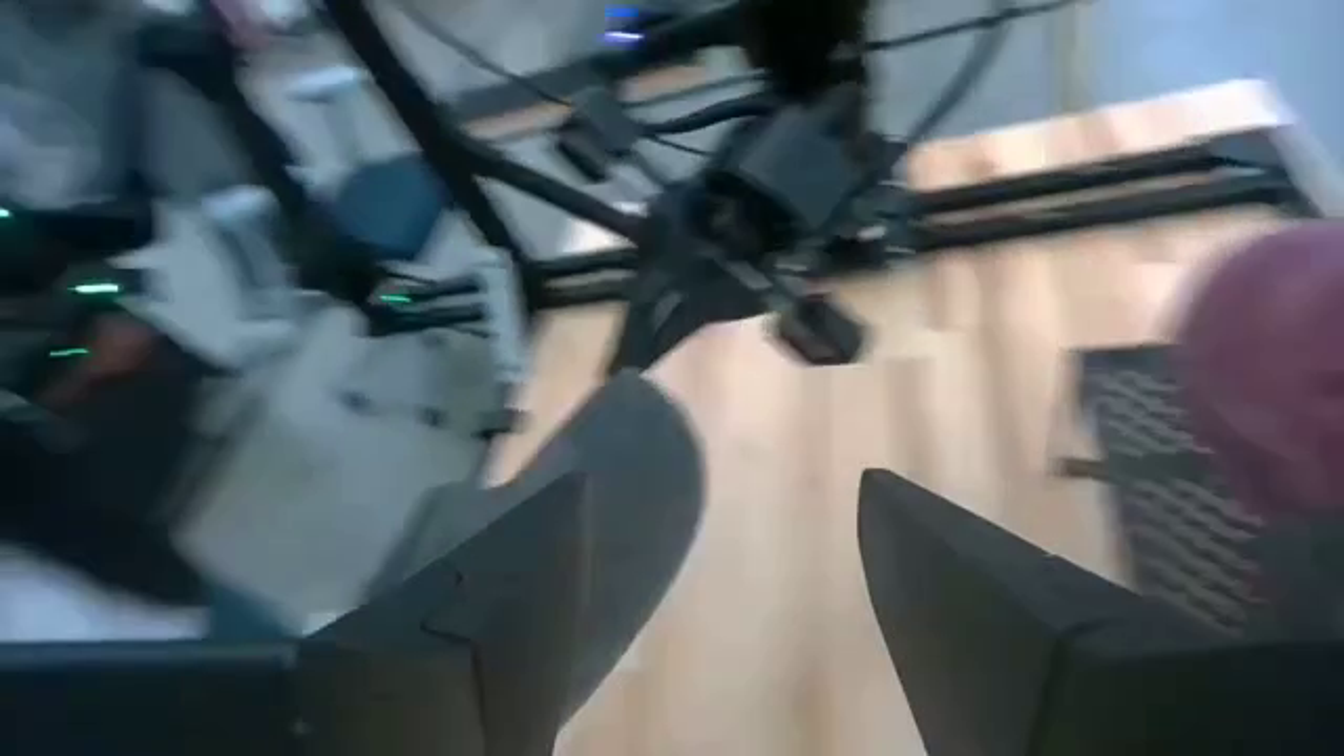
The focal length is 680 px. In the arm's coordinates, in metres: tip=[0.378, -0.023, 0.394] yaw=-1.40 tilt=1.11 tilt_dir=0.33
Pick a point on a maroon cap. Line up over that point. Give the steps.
Maroon cap: at (1256, 353)
Going straight down, the gripper lands: below the image
Error right in the image ≈ 0.200 m
Error up in the image ≈ 0.145 m
Image right, in the arm's axes = (cos(yaw), sin(yaw)) = (cos(-1.40), sin(-1.40)) = (0.170, -0.985)
Image up, in the arm's axes = (-sin(yaw), cos(yaw)) = (0.985, 0.170)
Move = error right * image right + error up * image up = 0.200 * (0.170, -0.985) + 0.145 * (0.985, 0.170) = (0.177, -0.172) m
Goal = tip + move = (0.378, -0.023) + (0.177, -0.172) = (0.555, -0.195) m
Distance to move = sqrt(0.177^2 + (-0.172)^2) = 0.247 m
Already lined up (within 0.02 m)? 0.247 >= 0.02, so no
